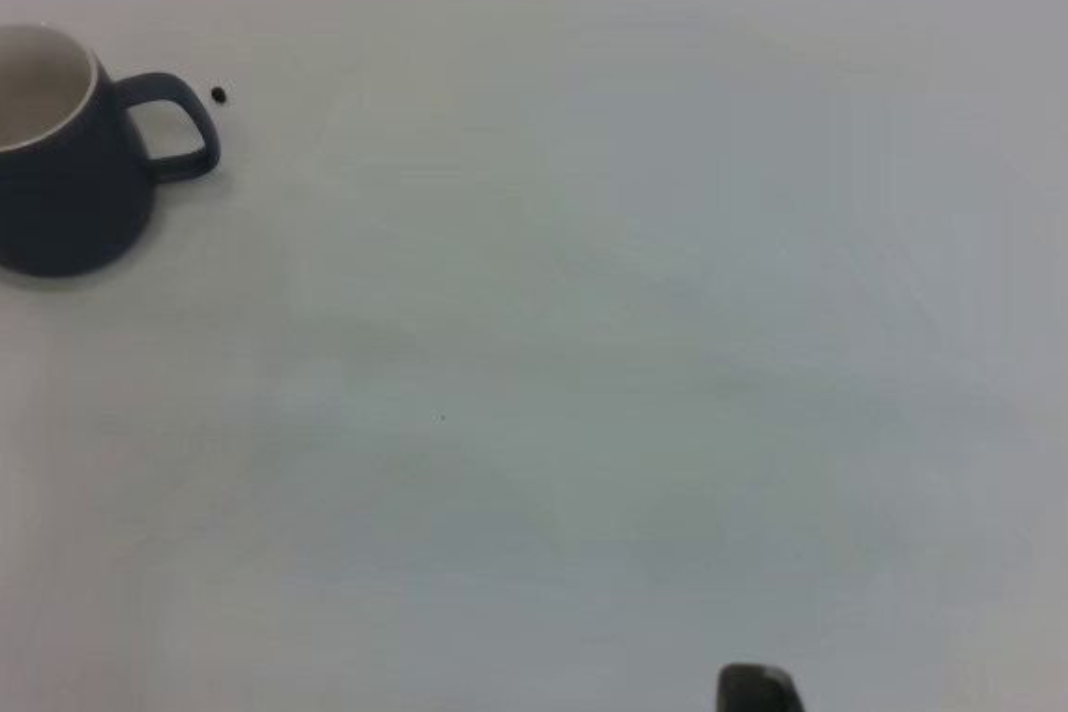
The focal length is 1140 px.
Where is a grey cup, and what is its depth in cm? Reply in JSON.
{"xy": [47, 152], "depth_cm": 48.5}
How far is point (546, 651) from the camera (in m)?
0.476
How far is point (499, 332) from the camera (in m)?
0.550
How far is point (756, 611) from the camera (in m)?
0.489
